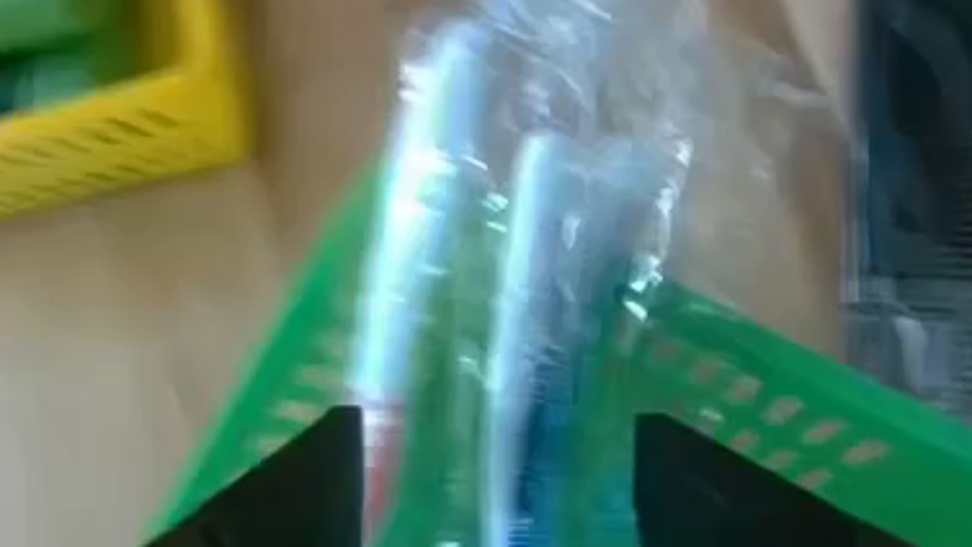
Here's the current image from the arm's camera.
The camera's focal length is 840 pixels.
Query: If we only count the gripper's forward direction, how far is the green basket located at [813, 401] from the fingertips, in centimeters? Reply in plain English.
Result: The remaining forward travel before the fingers are even with the green basket located at [813, 401] is 1.5 cm.
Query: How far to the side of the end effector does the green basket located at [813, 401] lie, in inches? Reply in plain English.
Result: The left/right gap between the gripper fingers and the green basket located at [813, 401] measures 1.8 in to the right.
